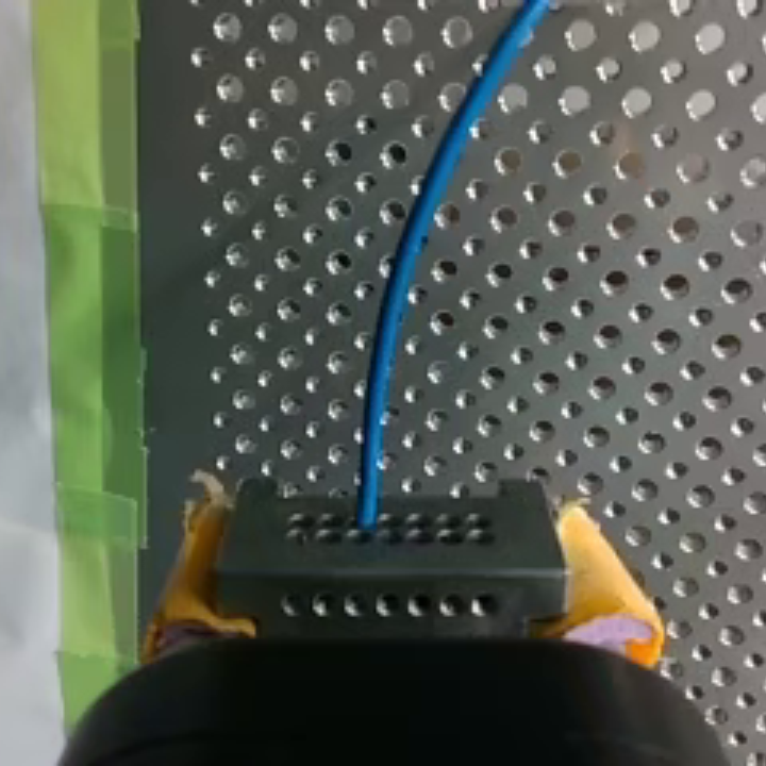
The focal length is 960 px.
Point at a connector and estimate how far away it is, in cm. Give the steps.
Location: (390, 579)
Opposite edges: (221, 558), (560, 558)
Size in pixels = 560 − 221 = 339 px
Physical size ≈ 4.3 cm
Distance = focal length × physical size ÷ size in pixels = 960 × 4.3 ÷ 339 = 12.2 cm
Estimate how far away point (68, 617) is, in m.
0.455
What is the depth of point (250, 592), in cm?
11.9
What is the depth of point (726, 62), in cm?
30.3
